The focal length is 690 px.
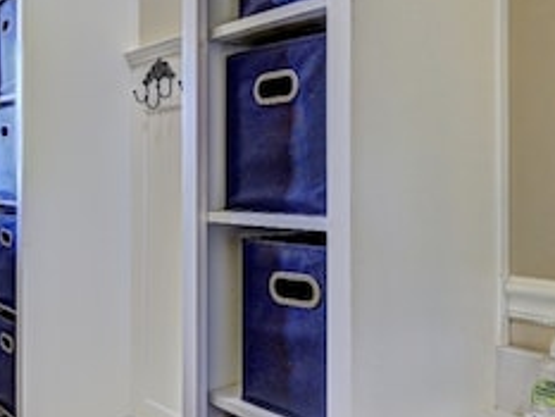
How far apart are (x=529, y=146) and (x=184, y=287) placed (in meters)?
0.73

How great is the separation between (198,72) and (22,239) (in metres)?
1.03

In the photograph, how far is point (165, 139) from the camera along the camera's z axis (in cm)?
216

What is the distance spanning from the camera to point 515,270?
1.37 m

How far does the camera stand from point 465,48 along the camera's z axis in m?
1.29

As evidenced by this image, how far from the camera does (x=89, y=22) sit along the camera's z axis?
2.18 meters

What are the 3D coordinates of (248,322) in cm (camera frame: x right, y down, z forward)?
(-6, 22, 132)

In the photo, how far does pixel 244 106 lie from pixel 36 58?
104 cm

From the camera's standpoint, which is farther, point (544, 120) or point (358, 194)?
point (544, 120)

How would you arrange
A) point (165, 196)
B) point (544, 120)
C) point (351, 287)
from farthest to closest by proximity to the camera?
point (165, 196) > point (544, 120) > point (351, 287)

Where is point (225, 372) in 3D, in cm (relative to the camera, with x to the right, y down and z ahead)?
(-11, 33, 140)

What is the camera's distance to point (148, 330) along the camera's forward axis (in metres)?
2.25

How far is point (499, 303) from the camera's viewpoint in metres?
1.37

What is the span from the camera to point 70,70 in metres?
2.15

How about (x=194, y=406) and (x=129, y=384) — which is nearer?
(x=194, y=406)

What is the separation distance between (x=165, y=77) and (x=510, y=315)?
1265 mm

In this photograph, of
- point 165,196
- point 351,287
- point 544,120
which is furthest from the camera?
point 165,196

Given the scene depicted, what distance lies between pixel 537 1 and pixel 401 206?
498 millimetres

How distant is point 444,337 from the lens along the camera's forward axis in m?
1.27

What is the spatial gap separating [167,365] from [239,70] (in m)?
1.17

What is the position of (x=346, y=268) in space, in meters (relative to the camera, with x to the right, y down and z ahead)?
(0.11, 0.09, 1.09)

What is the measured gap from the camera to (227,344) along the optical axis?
1.40 metres

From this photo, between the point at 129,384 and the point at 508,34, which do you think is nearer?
the point at 508,34
